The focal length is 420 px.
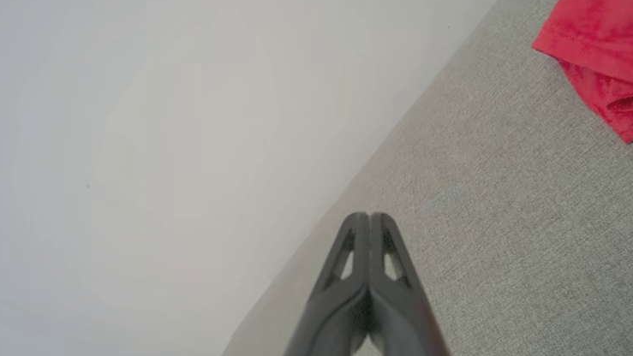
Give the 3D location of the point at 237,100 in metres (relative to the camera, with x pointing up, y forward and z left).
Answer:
(0.120, 0.664, 0.120)

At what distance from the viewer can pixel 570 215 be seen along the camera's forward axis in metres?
0.202

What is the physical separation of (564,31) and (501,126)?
0.242ft

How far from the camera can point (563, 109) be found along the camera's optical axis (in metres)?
0.231

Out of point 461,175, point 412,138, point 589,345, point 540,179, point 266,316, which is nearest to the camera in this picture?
point 589,345

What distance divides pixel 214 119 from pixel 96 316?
0.362m

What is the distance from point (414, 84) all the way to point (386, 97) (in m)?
0.047

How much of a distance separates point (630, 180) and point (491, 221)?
0.085 meters

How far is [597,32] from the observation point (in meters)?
0.204

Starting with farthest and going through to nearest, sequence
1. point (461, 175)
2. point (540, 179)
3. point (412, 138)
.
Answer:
point (412, 138) → point (461, 175) → point (540, 179)

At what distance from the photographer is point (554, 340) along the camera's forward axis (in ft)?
0.617

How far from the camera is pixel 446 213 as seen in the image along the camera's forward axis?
29.5 centimetres

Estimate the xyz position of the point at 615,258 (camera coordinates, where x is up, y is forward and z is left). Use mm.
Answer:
(-36, 174, -131)

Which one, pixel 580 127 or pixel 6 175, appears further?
pixel 6 175

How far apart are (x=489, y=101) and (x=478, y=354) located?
0.586ft

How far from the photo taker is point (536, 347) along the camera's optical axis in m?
0.195

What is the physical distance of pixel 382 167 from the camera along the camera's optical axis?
0.431m

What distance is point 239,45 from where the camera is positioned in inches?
24.70

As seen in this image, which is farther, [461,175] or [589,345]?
[461,175]

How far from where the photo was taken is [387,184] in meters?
0.400

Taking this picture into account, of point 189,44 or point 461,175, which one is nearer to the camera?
point 461,175

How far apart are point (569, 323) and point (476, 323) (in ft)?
0.185

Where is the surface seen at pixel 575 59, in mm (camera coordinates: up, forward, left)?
(65, 215, -142)
